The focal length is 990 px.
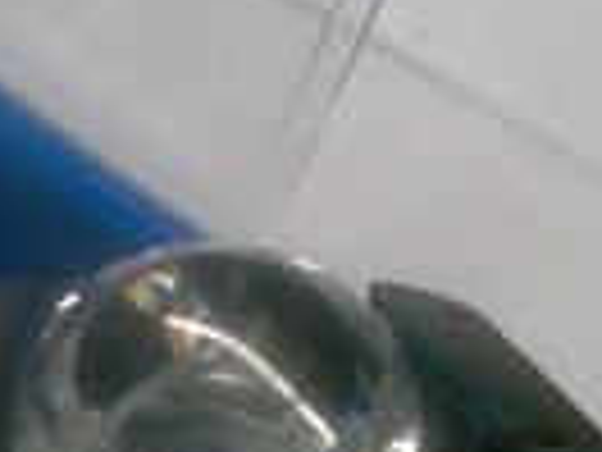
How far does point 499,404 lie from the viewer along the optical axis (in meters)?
0.083

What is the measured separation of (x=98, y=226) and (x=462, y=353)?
0.083 meters

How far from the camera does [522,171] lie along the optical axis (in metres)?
0.201

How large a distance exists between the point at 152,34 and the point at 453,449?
0.149m

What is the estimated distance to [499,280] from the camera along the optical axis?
18.4cm

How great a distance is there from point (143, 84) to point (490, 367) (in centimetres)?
13.0

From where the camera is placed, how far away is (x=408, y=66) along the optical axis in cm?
21.6

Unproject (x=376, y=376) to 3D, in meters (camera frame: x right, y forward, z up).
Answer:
(0.006, 0.086, -0.013)

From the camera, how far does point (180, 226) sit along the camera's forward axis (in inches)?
6.27

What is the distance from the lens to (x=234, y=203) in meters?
0.187

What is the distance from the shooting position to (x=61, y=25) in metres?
0.212

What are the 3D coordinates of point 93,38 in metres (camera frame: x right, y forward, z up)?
(-0.044, 0.210, 0.039)

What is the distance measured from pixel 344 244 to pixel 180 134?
40 mm

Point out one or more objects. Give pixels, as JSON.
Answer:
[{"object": "clear faceted knob", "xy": [216, 436]}]

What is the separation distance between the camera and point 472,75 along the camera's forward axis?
0.217 m
